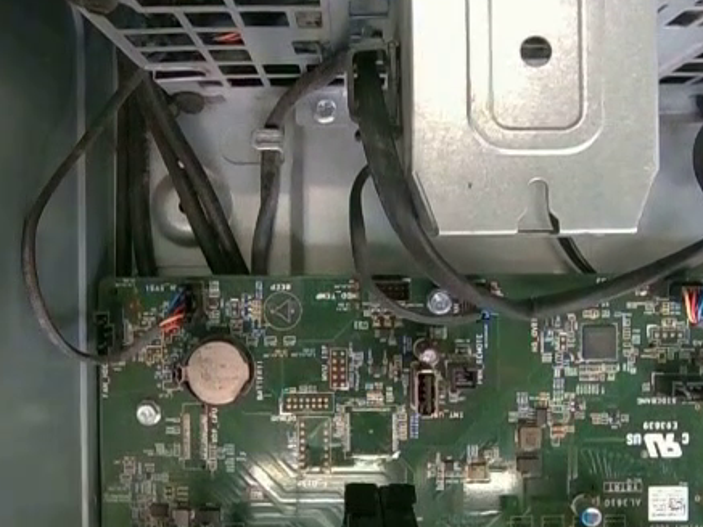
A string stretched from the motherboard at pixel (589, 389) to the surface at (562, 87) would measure 0.117 meters.
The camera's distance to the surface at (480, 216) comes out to 0.124 meters.
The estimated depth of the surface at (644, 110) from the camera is 0.124 meters.
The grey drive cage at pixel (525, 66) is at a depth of 0.124 meters.
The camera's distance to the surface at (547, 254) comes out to 0.219 meters.
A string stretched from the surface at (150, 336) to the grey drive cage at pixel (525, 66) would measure 0.127 meters.
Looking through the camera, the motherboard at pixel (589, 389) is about 0.206 meters away.
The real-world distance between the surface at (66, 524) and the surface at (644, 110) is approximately 0.189 meters.
